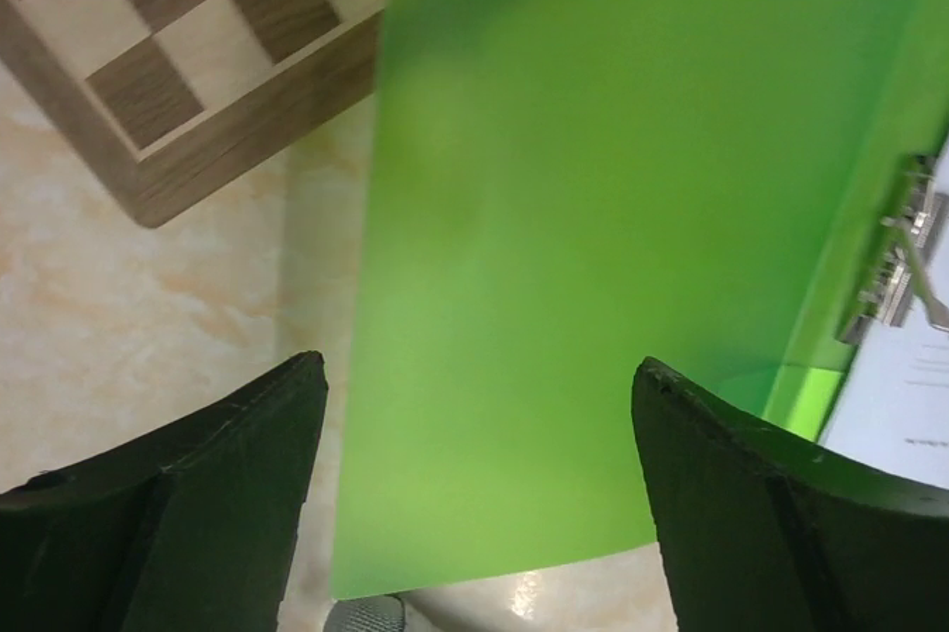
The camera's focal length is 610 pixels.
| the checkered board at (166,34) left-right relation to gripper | left |
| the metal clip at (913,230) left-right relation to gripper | right |
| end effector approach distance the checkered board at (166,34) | 12.9 cm |
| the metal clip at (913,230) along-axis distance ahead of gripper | 13.6 cm |
